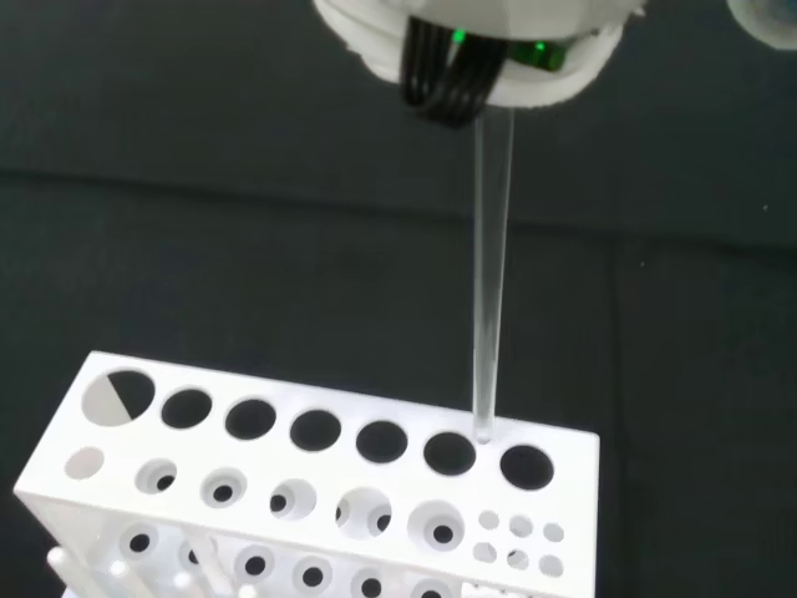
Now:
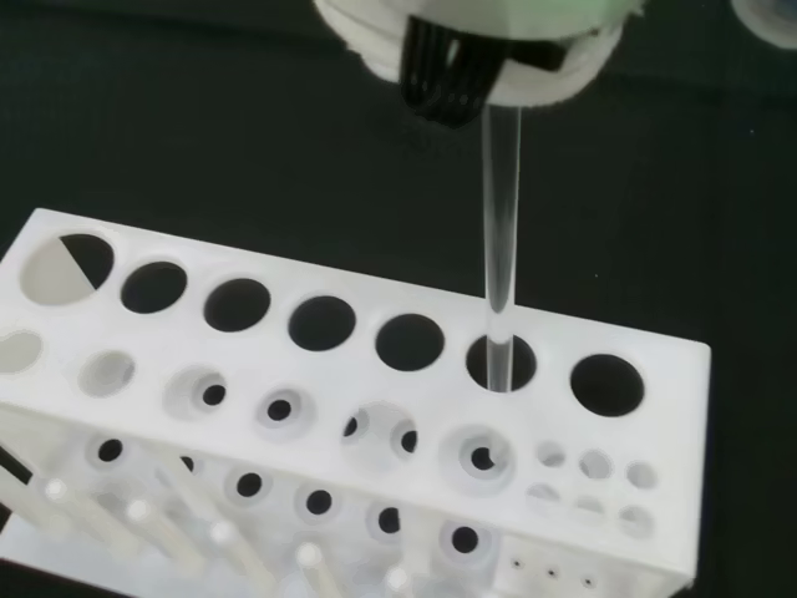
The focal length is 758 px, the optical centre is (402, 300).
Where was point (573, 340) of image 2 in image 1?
[501, 435]
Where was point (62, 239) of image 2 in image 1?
[109, 377]
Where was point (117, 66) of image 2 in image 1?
[131, 223]
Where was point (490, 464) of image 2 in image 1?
[448, 539]
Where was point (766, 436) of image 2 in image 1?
[663, 506]
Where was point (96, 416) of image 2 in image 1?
[145, 508]
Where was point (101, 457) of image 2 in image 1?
[133, 549]
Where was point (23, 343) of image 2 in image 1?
[88, 456]
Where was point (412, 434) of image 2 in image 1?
[385, 516]
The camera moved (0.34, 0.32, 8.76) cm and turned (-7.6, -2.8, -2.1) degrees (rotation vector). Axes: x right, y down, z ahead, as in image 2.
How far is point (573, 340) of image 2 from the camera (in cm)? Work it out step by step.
Same point in image 1: (501, 435)
Lens distortion: small
With the camera's turn undone = (501, 435) rotated by (7.6, 2.8, 2.1) degrees = (534, 338)
Shift in x = 534 - 573 = -39 px
Pixels from centre = 534 - 402 = 132 px
Depth = (focal length * move right - pixels from centre * move ahead) / shift = (758 * 0.34 - 132 * 8.76) / (-39) = (257.72 - 1156.32) / (-39) = -898.6 / (-39) = 23.0 cm
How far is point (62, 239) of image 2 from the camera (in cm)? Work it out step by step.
Same point in image 1: (109, 377)
Lens distortion: small
With the camera's turn undone = (109, 377) rotated by (7.6, 2.8, 2.1) degrees = (151, 266)
Shift in x = 151 - 62 = 89 px
Pixels from centre = 151 - 402 = -251 px
Depth = (focal length * move right - pixels from centre * move ahead) / shift = (758 * 0.34 - (-251) * 8.76) / 89 = (257.72 - (-2198.76)) / 89 = 2456.48 / 89 = 27.6 cm
